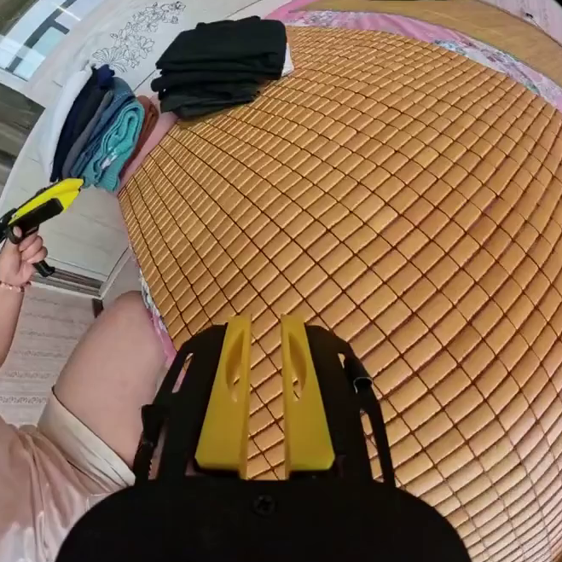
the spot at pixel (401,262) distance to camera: 22.2 cm
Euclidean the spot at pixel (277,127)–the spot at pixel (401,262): 28.0 cm
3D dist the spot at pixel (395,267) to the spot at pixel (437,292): 4.7 cm
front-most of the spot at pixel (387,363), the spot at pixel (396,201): the spot at pixel (387,363)
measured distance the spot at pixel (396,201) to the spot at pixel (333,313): 14.2 cm
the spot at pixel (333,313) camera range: 23.0 cm
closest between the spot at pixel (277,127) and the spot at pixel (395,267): the spot at pixel (395,267)
